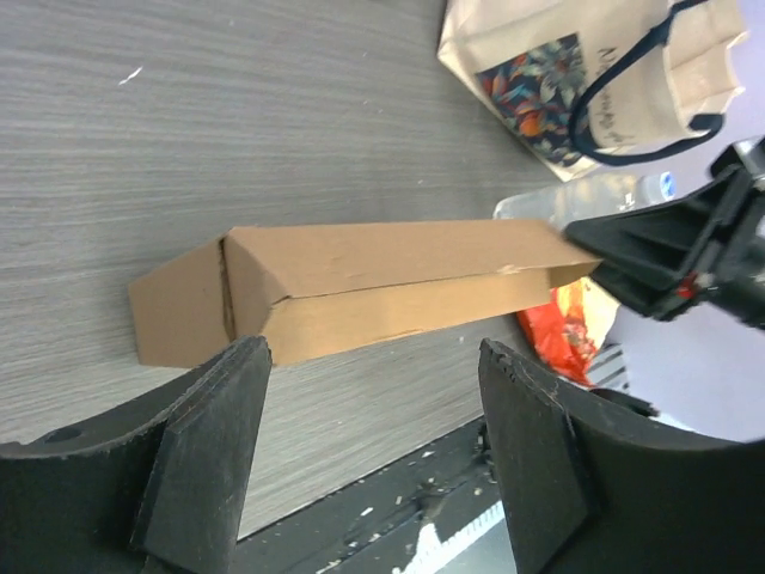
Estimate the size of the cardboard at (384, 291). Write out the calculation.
Actual span ≈ 30.2 cm
Edges: (131, 299), (550, 287)
Span in the image = √((550 − 131)² + (299 − 287)²) = 419 px
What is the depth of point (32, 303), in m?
0.303
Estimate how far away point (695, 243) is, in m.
0.309
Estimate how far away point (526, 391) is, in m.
0.100
